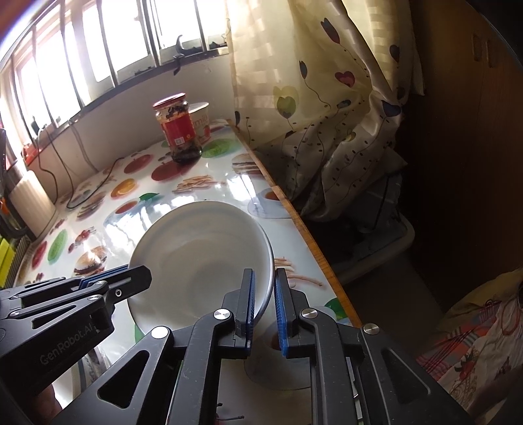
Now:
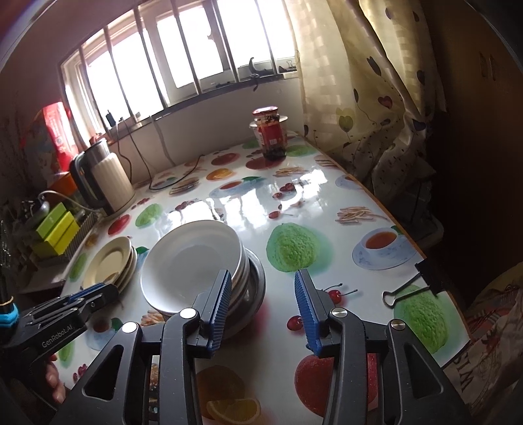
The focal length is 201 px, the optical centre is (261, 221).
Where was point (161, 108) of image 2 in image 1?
[78, 109]
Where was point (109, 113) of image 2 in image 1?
[34, 121]
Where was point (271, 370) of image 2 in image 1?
out of view
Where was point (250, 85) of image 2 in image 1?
[172, 67]
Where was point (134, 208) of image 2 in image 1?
[51, 233]
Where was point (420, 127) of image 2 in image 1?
[393, 112]
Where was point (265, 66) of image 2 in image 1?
[195, 43]
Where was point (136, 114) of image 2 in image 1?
[56, 119]
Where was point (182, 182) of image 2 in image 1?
[91, 198]
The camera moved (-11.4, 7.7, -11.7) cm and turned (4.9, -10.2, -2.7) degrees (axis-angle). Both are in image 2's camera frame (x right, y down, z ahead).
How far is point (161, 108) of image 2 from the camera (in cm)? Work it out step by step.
In image 1: (78, 109)
Lens distortion: too large to triangulate
Estimated depth ≈ 59.6 cm
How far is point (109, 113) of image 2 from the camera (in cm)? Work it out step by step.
In image 1: (34, 121)
Lens distortion: too large to triangulate
Estimated depth ≈ 55.3 cm
